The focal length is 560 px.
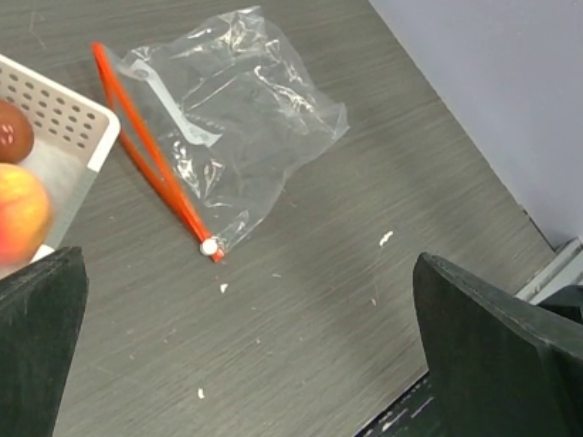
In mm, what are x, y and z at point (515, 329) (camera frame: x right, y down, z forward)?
(36, 18, 93)

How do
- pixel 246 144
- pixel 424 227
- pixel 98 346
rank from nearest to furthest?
pixel 98 346 < pixel 246 144 < pixel 424 227

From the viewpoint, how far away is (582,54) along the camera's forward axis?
790 millimetres

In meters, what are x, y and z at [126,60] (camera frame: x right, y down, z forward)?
(-0.187, -0.179, 0.612)

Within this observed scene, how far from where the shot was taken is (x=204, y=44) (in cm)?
64.0

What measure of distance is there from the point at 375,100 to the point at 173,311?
0.45m

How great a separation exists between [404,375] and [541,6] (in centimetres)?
56.0

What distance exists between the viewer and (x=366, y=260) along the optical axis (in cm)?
67.2

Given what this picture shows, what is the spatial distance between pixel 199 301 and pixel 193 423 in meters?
0.11

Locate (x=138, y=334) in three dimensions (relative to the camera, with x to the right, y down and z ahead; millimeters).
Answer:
(-140, 105, 502)

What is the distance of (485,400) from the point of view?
0.345ft

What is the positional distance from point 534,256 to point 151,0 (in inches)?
25.29

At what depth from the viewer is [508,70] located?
0.87 meters

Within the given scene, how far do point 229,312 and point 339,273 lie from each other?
15.0 centimetres

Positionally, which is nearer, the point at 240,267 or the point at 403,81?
the point at 240,267

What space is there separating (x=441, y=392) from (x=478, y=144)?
87.2 centimetres

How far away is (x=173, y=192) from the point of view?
555 mm

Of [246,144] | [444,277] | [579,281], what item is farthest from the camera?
[579,281]

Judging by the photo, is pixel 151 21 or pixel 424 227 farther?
pixel 424 227

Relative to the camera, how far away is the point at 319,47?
2.647 feet

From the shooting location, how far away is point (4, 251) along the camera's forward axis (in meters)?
0.42

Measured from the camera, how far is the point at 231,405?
51.7 centimetres

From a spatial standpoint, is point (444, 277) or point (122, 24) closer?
point (444, 277)
